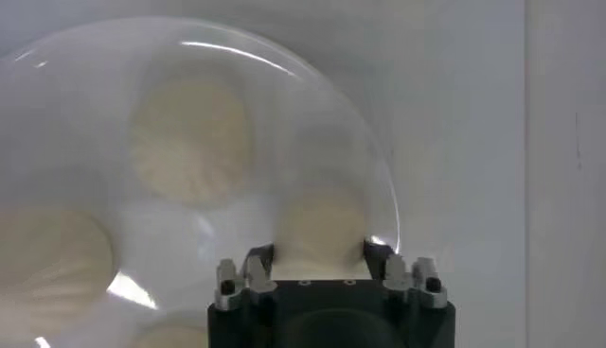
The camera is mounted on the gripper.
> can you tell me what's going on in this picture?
a black gripper is reaching over a shiny, pale round plate that has several round, cream-coloured items on it, all on a light surface.
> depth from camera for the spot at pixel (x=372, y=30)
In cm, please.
25.2 centimetres
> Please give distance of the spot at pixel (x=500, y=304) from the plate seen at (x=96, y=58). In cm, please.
39.2 centimetres
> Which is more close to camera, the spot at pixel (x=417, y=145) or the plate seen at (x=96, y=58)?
The plate seen at (x=96, y=58)
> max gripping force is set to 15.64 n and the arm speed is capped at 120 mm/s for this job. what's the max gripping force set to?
15.64 n
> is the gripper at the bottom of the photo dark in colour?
yes, the gripper is mostly black.
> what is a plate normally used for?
it's normally used for holding or serving food.
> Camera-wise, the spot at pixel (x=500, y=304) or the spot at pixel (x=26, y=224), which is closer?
The spot at pixel (x=26, y=224)
